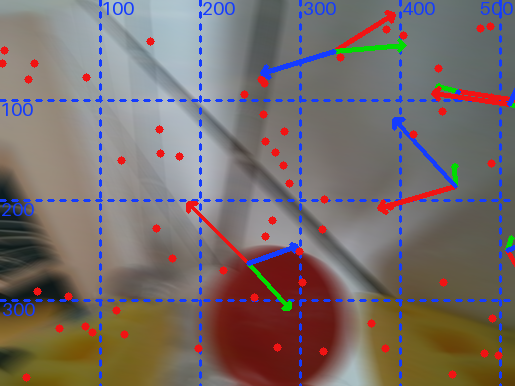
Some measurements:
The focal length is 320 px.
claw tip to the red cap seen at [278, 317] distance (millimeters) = 21
